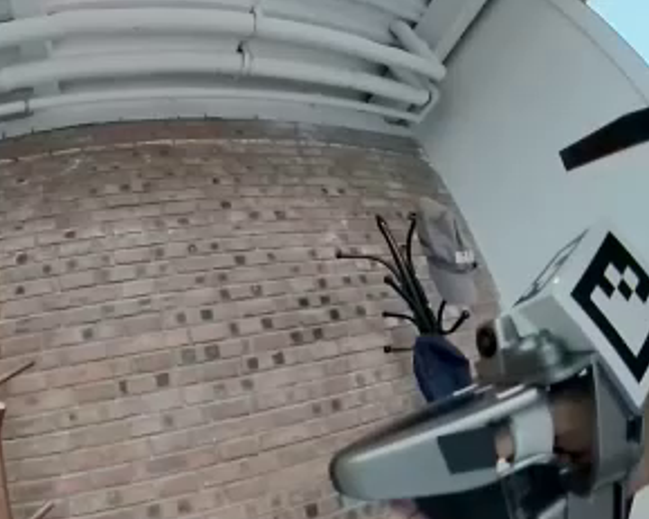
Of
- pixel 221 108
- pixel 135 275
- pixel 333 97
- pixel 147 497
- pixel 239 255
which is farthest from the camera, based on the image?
pixel 333 97

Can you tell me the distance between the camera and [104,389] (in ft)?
2.314

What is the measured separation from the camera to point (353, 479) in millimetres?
143

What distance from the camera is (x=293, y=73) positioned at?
1461 mm

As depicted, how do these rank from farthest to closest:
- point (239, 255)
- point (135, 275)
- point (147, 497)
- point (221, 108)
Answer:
point (221, 108), point (239, 255), point (135, 275), point (147, 497)

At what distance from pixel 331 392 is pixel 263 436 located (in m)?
0.275

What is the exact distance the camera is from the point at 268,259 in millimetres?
1201

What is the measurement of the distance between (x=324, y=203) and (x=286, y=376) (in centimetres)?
77.5

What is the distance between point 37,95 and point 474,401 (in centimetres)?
152.5

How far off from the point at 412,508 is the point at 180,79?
153.9 cm

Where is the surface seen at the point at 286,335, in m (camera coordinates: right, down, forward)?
(-0.113, 0.237, 1.072)

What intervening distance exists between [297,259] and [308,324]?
0.826ft

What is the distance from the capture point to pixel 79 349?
72.7 centimetres

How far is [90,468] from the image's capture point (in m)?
0.580

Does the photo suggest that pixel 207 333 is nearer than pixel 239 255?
Yes

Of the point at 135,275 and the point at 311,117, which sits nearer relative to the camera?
the point at 135,275

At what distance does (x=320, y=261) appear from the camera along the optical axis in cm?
131.0

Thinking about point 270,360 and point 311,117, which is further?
point 311,117

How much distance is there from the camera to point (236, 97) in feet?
4.821

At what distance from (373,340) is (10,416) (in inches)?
47.04

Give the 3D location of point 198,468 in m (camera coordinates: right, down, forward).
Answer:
(-0.299, 0.540, 0.724)

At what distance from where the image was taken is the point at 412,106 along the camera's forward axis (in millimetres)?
2012

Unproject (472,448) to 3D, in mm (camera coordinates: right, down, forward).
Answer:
(71, 76, 140)
